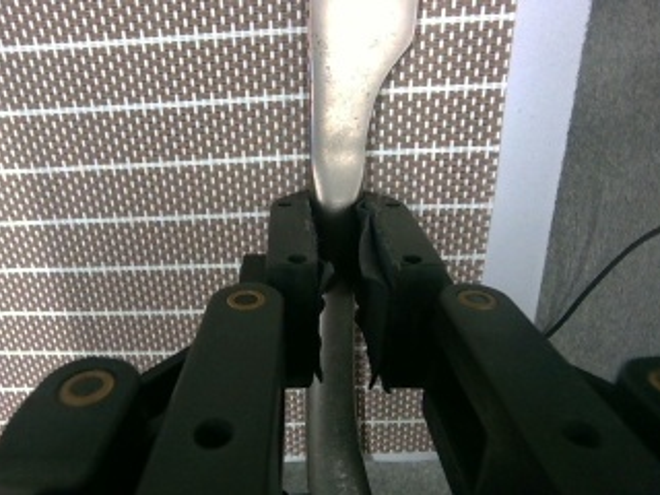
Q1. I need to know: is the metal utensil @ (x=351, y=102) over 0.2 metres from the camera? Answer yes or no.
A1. No

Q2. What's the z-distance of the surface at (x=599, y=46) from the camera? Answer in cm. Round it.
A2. Somewhere near 68 centimetres.

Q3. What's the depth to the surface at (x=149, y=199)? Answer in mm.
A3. Roughly 107 millimetres from the viewpoint.

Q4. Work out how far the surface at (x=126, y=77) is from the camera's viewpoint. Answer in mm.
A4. The depth is 95 millimetres.

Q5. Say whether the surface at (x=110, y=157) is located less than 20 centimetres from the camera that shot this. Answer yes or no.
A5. Yes

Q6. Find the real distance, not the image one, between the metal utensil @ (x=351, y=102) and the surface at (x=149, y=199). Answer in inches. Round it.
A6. About 2 inches, straight-line.

